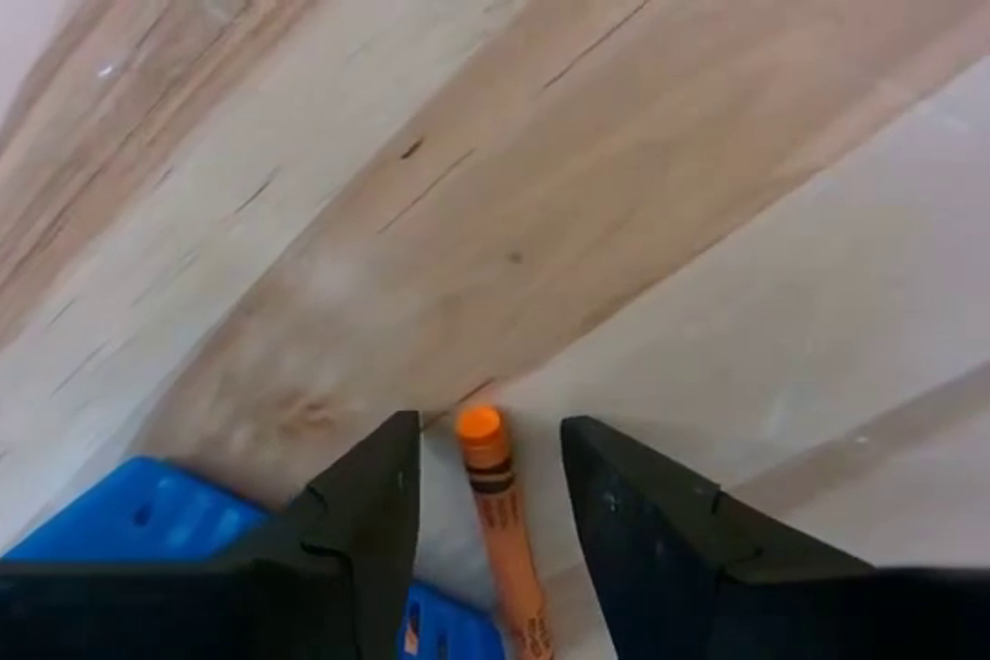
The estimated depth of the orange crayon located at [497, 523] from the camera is 4.4 inches.
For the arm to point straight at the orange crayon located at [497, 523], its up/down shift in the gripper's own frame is 0.6 inches down.
